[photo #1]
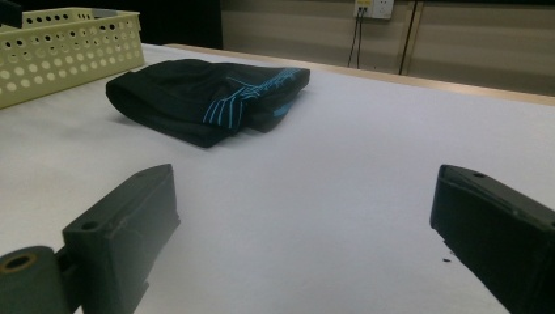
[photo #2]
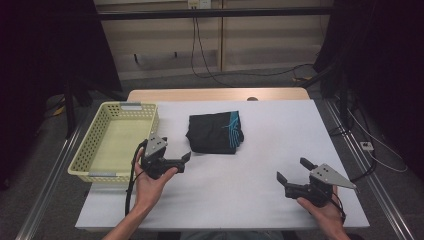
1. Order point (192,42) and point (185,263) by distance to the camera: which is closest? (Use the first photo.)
point (185,263)
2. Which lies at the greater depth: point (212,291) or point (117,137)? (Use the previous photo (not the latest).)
point (117,137)
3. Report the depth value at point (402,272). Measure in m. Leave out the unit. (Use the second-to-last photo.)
0.157
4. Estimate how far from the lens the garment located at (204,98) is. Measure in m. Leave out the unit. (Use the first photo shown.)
0.297
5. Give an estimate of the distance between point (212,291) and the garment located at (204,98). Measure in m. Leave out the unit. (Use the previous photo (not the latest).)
0.202
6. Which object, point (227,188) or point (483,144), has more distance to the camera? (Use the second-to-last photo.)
point (483,144)
